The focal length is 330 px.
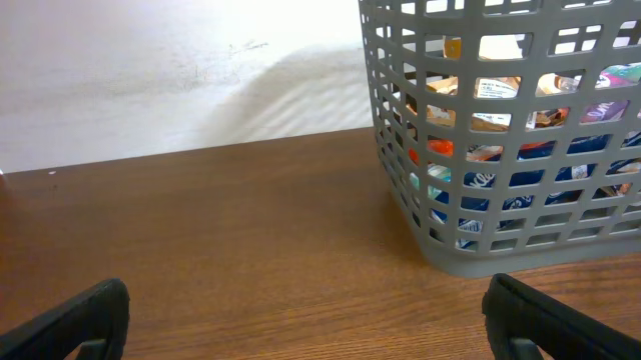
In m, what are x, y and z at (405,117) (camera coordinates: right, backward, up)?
(0.067, -0.261, 0.051)

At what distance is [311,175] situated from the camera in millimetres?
491

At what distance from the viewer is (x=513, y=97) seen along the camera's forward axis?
0.186 meters

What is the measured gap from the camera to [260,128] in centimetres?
60.5

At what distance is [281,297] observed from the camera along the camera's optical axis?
1.007 ft

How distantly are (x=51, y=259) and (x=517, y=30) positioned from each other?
0.506m

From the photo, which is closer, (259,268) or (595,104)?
(595,104)

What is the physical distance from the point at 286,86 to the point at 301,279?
1.198ft

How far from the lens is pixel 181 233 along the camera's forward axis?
0.403 meters

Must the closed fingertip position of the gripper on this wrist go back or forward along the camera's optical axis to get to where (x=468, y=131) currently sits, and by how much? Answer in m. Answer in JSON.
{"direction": "forward", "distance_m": 0.110}

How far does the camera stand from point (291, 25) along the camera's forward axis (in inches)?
20.62

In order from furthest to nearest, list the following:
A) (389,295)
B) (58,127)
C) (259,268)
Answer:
(58,127) > (259,268) > (389,295)

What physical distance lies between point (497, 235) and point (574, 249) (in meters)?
0.092

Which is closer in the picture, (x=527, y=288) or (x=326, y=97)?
(x=527, y=288)

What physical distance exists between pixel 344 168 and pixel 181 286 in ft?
0.903

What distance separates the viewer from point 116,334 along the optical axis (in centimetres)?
8.2

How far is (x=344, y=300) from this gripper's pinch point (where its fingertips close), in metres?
0.216

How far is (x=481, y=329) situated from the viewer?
26.0 cm

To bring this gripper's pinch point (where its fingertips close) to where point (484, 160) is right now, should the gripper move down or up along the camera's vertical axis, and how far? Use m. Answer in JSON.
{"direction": "up", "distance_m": 0.048}

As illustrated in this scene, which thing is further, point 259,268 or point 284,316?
point 259,268

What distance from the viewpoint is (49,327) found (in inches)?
2.50

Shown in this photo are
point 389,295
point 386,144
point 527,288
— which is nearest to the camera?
point 527,288

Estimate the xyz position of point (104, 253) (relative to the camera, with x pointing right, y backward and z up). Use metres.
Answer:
(-0.258, -0.384, -0.087)

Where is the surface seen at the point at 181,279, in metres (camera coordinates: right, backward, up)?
(-0.146, -0.338, -0.103)

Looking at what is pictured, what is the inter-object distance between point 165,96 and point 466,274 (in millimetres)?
534

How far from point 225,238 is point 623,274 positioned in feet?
1.306

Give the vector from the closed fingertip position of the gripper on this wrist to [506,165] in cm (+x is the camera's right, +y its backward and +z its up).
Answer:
(12.2, -11.7, 4.4)
